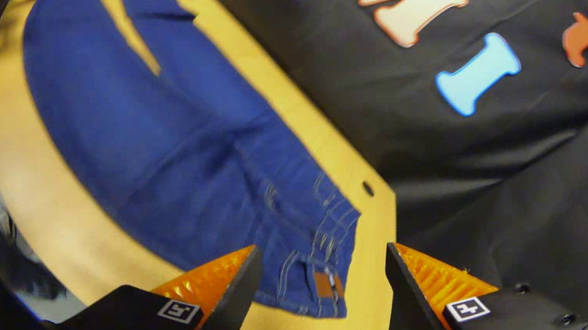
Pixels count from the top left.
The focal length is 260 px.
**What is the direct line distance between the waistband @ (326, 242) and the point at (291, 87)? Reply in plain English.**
Roughly 18.8 inches.

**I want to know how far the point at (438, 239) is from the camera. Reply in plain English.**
30.2 inches.

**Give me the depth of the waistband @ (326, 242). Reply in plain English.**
15.2 inches or so.

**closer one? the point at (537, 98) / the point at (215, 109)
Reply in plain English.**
It looks like the point at (215, 109) is nearer.

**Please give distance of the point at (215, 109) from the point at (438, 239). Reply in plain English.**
I'd say 34.3 inches.

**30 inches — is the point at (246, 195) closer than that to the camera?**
yep

